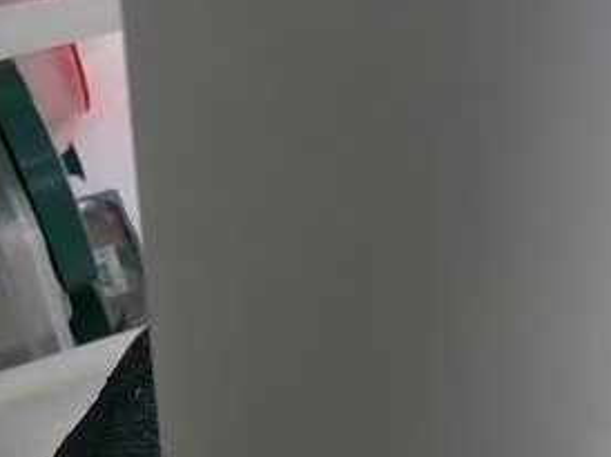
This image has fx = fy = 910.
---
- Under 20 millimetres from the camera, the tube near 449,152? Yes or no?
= No.
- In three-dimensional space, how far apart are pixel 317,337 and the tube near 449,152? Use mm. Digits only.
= 15
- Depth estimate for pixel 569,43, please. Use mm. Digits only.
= 56
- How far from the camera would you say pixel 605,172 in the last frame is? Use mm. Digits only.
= 58
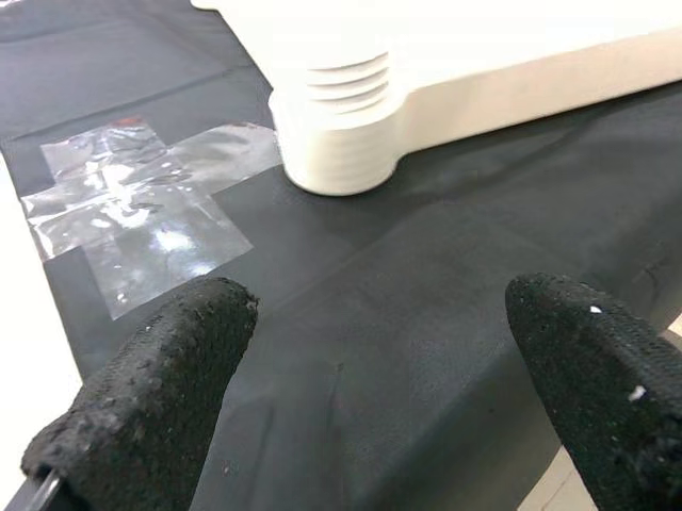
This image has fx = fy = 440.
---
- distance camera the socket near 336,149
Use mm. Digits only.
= 187
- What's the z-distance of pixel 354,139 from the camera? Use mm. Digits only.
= 184
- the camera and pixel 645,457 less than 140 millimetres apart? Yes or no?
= Yes.
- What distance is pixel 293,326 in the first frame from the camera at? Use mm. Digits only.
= 60
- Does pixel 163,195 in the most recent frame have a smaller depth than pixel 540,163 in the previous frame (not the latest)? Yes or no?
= No.
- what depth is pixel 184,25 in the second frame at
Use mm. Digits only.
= 401
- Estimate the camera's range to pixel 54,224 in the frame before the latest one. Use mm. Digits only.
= 809
